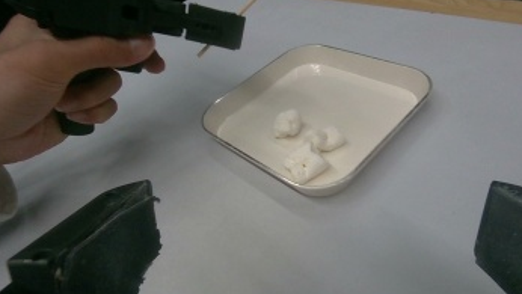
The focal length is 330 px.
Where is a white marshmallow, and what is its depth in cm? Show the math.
Position in the image: (287, 125)
Endpoints: (274, 128), (301, 119)
Size in pixels = sqrt((301 - 274)^2 + (128 - 119)^2) = 28 px
Actual size: about 2.3 cm
Distance = focal length * actual size / size in pixels = 330 * 2.3 / 28 = 27.1 cm
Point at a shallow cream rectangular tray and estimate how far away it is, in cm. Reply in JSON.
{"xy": [353, 92], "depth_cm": 29.1}
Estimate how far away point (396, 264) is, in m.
0.182
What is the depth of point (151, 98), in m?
0.360
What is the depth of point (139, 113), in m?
0.344
